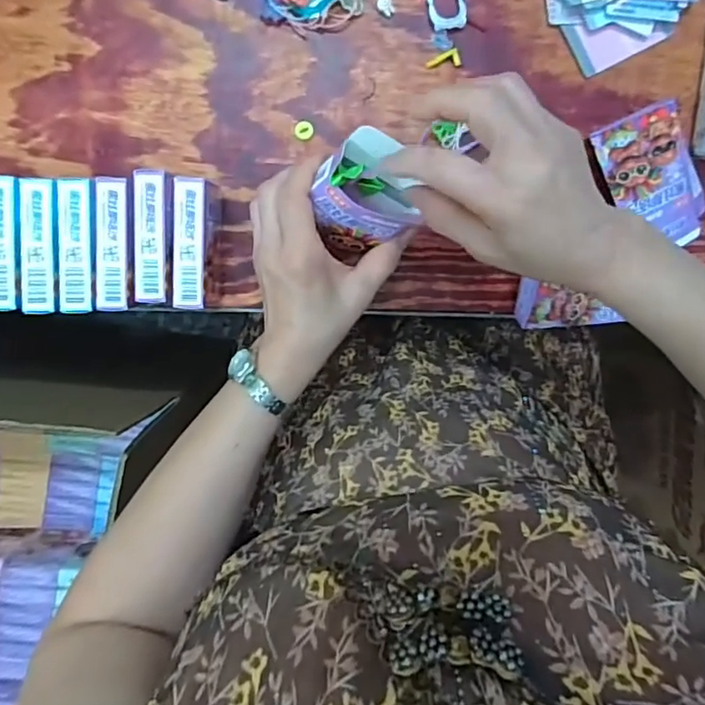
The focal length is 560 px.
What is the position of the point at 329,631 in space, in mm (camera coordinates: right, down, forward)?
(-8, 104, 237)

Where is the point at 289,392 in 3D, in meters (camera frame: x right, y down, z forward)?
(-0.040, 0.022, 0.376)

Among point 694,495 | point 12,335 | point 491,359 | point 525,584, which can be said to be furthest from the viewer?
point 12,335

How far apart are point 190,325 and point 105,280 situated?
70.6 centimetres

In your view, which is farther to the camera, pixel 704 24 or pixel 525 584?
pixel 704 24

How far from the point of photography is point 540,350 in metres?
0.520

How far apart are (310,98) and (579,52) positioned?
0.769 ft

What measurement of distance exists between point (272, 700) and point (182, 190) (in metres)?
0.302

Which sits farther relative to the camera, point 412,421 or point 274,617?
point 412,421

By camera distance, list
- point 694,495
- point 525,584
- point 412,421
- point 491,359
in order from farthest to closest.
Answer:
point 694,495 > point 491,359 > point 412,421 > point 525,584

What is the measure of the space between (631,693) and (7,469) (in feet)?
2.733

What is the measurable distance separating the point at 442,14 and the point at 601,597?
0.425 meters

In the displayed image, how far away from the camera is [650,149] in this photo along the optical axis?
1.417ft

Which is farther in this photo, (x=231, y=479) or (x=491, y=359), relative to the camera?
(x=491, y=359)

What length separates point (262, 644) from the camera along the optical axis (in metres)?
0.243

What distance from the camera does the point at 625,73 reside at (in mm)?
455

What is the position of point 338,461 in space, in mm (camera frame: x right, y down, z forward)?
(-9, 72, 412)

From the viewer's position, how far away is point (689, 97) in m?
0.462

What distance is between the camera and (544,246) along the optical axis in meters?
0.281

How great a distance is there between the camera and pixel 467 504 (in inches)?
11.10

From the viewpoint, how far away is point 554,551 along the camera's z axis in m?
0.254

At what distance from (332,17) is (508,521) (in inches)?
15.56

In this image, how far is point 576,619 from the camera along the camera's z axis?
236 mm
